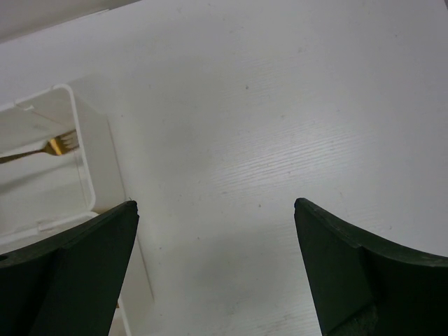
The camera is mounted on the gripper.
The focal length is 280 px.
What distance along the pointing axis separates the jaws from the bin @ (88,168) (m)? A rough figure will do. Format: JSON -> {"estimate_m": 0.10}
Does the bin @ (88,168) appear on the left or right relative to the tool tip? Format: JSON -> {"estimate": "left"}
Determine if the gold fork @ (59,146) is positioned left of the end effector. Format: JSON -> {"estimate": true}
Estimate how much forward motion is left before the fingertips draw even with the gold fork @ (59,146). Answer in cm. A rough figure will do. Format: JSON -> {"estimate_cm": 19}
